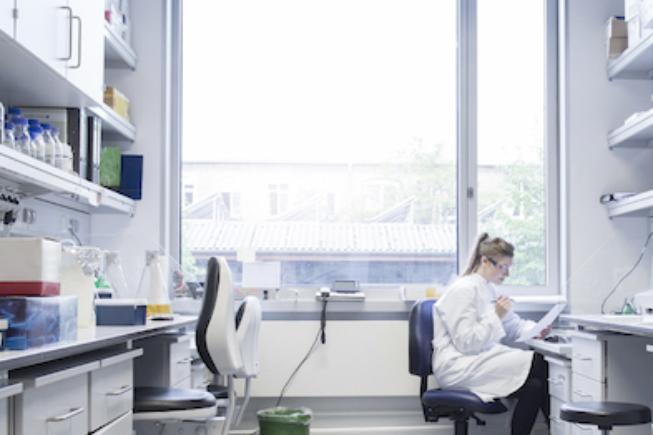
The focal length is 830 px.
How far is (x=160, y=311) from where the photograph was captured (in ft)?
11.6

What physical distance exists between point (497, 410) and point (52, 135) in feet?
7.52

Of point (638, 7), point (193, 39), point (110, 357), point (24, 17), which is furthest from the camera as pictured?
point (193, 39)

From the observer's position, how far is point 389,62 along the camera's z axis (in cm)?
486

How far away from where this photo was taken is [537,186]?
4.69 meters

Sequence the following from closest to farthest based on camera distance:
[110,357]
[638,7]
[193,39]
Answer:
[110,357], [638,7], [193,39]

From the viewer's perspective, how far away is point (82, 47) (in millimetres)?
3455

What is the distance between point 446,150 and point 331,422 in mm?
1665

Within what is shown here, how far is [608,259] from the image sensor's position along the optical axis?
4469mm

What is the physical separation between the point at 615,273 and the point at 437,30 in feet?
5.69

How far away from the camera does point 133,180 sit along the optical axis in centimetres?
460

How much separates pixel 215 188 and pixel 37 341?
3.00 m

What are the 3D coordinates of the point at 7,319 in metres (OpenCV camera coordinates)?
(-0.64, 0.22, 1.82)

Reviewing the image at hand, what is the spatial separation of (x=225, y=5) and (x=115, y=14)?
2.47 feet

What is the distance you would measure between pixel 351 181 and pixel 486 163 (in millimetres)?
777

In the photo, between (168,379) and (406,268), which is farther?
(406,268)

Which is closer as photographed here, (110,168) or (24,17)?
(24,17)

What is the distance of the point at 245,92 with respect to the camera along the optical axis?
16.1ft

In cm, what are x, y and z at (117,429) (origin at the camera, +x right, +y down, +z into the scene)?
(-55, 58, 232)

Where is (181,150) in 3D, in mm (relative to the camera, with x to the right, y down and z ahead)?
(-773, -362, 4847)

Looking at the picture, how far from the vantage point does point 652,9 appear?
3785mm

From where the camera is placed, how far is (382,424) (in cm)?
449
